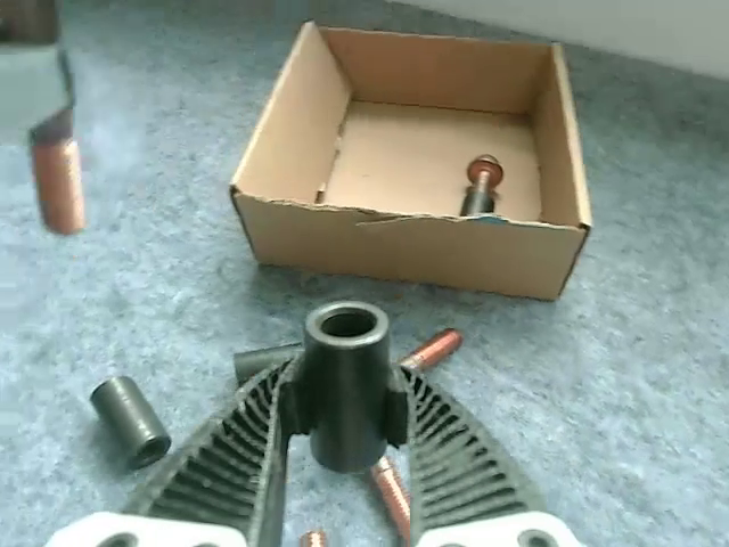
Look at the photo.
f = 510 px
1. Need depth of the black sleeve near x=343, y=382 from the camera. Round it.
I'd say 10 cm.
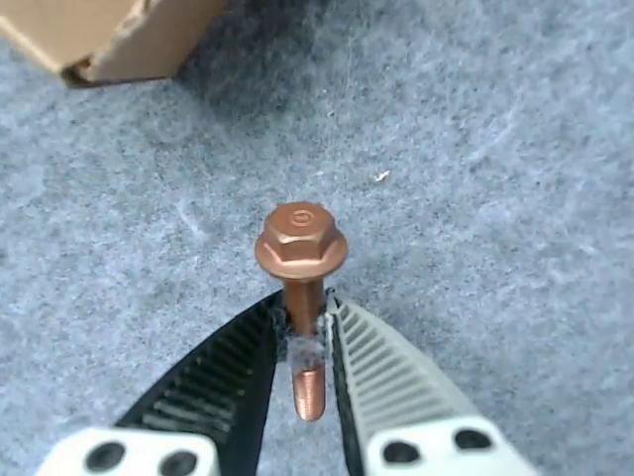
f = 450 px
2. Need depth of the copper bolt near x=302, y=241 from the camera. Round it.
I'd say 10 cm.
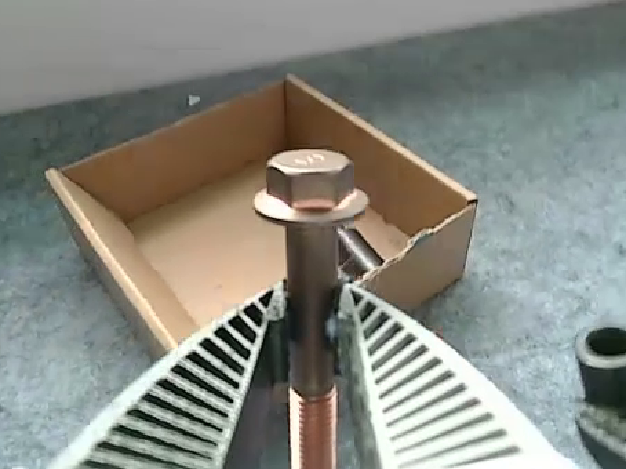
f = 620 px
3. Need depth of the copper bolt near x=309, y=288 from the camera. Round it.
I'd say 12 cm.
